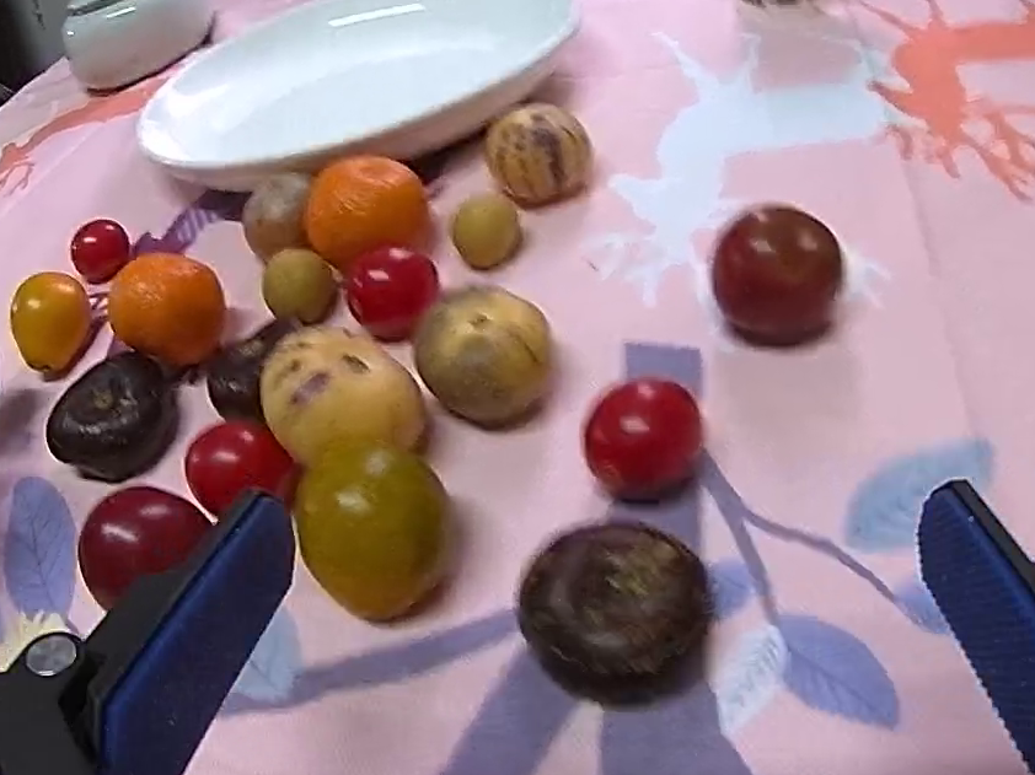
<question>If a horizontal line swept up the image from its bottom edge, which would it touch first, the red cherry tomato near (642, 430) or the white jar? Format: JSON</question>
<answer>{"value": "the red cherry tomato"}</answer>
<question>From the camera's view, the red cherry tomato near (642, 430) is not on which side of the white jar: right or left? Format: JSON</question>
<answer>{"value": "left"}</answer>
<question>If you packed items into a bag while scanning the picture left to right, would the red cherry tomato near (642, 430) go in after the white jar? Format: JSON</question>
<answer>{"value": "yes"}</answer>
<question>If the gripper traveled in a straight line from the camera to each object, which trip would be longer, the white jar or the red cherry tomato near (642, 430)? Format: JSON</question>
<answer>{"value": "the white jar"}</answer>
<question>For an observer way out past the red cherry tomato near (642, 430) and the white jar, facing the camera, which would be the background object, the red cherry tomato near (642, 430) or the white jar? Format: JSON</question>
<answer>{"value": "the red cherry tomato"}</answer>
